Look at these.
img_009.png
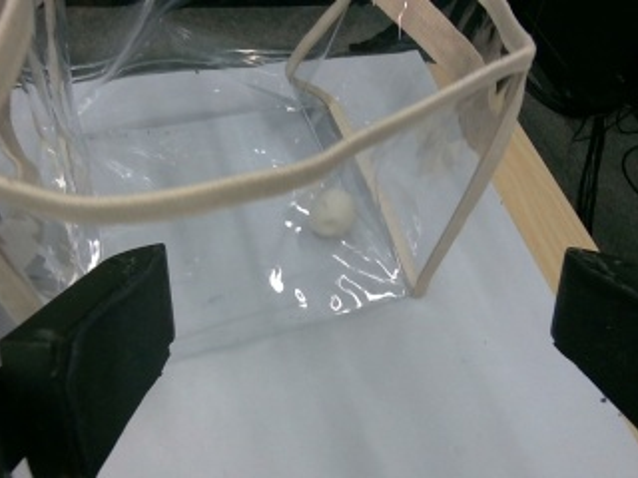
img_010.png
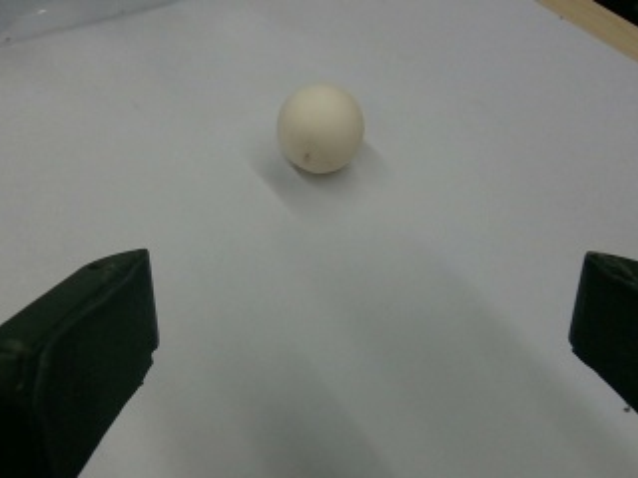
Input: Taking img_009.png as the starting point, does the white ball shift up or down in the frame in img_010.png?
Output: up
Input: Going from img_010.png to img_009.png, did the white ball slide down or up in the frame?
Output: down
